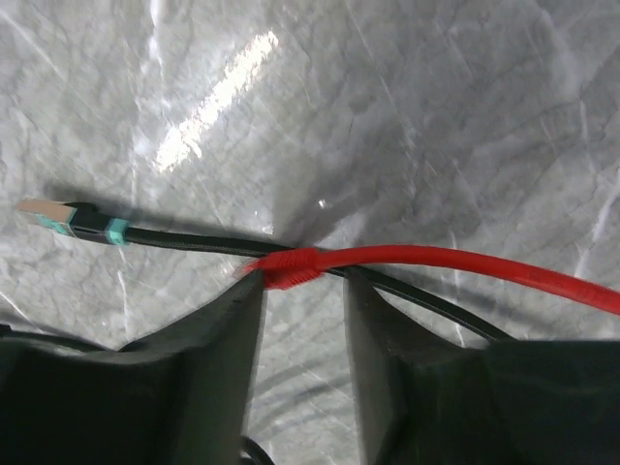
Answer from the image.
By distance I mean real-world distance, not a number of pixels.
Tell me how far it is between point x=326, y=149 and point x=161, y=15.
65 mm

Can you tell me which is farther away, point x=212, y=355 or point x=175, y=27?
point x=175, y=27

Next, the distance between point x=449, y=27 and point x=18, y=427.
120 mm

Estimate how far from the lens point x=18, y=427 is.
34 mm

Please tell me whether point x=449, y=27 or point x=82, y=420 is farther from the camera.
point x=449, y=27

